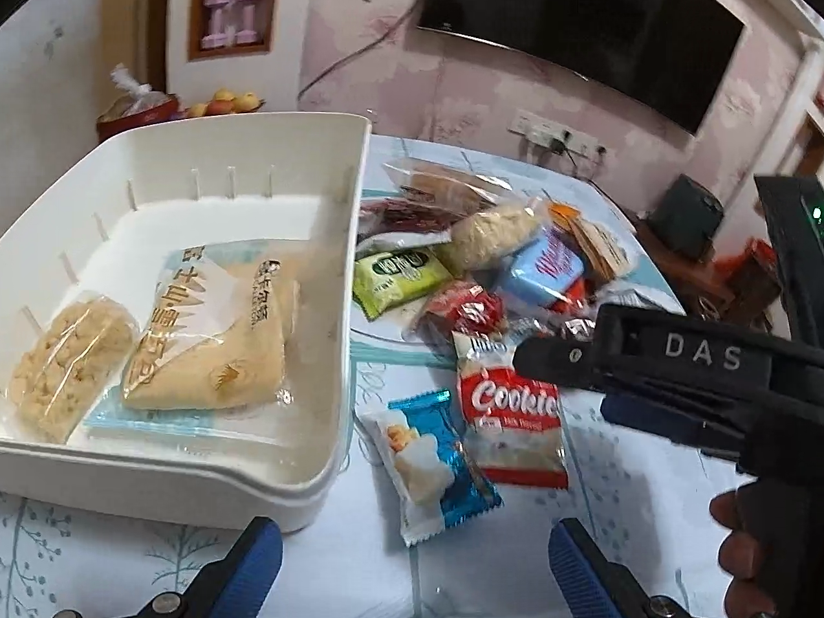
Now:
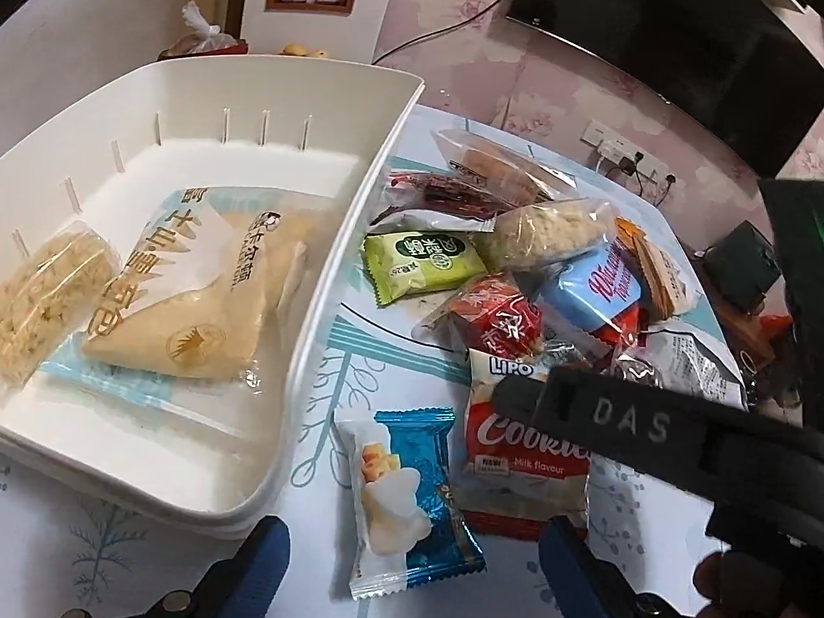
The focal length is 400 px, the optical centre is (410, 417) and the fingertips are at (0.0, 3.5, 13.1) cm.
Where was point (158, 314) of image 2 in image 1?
[191, 358]
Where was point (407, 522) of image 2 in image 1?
[436, 473]
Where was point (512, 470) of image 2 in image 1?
[504, 428]
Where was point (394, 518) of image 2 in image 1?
[425, 472]
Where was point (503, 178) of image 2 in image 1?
[448, 192]
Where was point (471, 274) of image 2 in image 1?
[438, 280]
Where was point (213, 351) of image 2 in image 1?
[250, 379]
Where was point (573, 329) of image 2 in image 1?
[530, 306]
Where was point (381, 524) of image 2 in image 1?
[415, 481]
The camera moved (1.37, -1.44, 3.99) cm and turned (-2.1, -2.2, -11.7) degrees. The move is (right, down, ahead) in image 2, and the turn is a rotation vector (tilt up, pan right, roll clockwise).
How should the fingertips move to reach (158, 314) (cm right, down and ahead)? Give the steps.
Match in image 1: (191, 358)
Lens distortion: too large to triangulate
Estimated depth: about 13.8 cm
Right of the camera: about -10.5 cm
Down from the camera: about -4.3 cm
Offset = (right, down, depth) - fingertips = (-10.5, -4.3, 13.8) - (0.0, 3.5, 13.1) = (-10.5, -7.8, 0.7) cm
Between the fingers? no
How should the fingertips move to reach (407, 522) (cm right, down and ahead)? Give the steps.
Match in image 1: (436, 473)
Lens distortion: small
Corrected for the turn = (436, 473) rotated by (2.1, 2.2, 11.7) degrees = (441, 464)
Parallax in y = 464 - 522 = -58 px
Pixels from centre = 464 - 417 = 47 px
Depth = (focal length * move down - pixels from centre * move ahead) / parallax = (400 * (-1.44) - 47 * 3.99) / (-58) = (-576 - 187.53) / (-58) = -763.53 / (-58) = 13.2 cm
Right of the camera = (x - centre x) * depth / focal length = (407 - 410) * 13.2 / 400 = -0.1 cm
Down from the camera = (y - centre y) * depth / focal length = (522 - 417) * 13.2 / 400 = 3.5 cm
Offset = (right, down, depth) - fingertips = (-0.1, 3.5, 13.2) - (0.0, 3.5, 13.1) = (-0.1, 0.0, 0.1) cm
Between the fingers? yes
